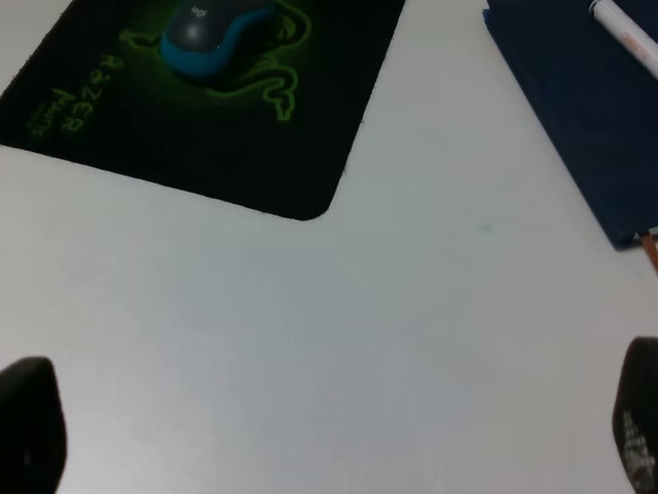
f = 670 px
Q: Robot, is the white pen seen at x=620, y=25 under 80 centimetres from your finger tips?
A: Yes
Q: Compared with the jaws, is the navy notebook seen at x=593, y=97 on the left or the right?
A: Pretty sure it's right.
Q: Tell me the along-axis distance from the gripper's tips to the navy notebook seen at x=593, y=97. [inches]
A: 13.0 inches ahead.
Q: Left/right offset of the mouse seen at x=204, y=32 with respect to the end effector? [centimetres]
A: Best guess: 7.3 centimetres left.
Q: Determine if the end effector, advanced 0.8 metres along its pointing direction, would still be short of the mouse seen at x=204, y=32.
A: No
